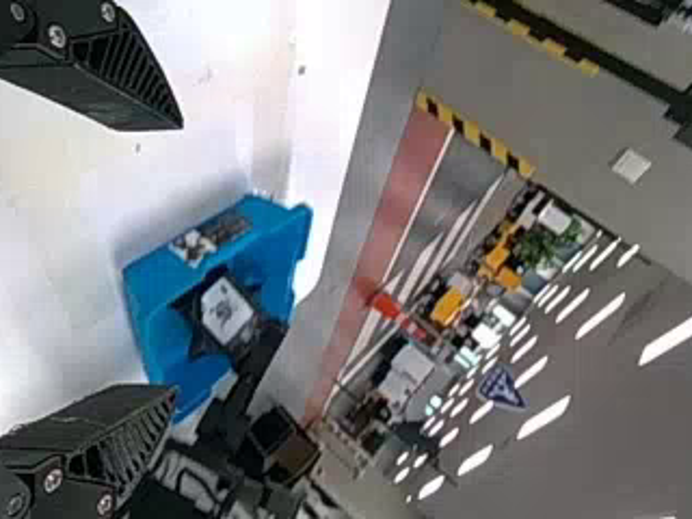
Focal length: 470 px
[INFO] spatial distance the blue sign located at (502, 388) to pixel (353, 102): 182.3 in.
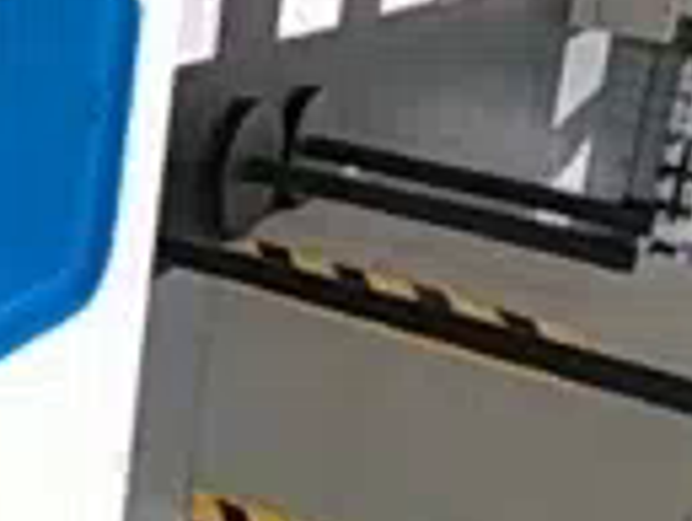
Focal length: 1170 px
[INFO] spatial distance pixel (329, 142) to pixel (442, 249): 15.5 in.
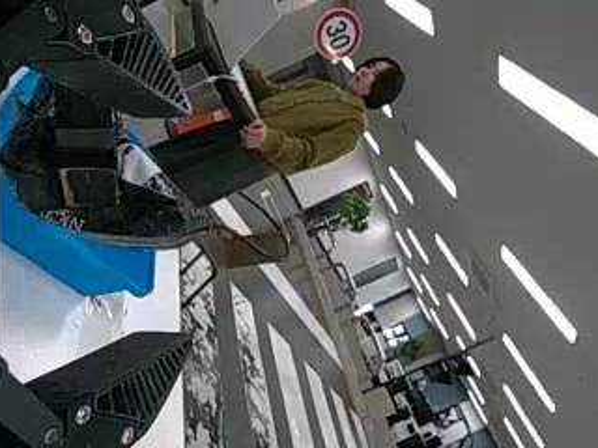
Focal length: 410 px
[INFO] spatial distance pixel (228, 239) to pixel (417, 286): 253.1 in.
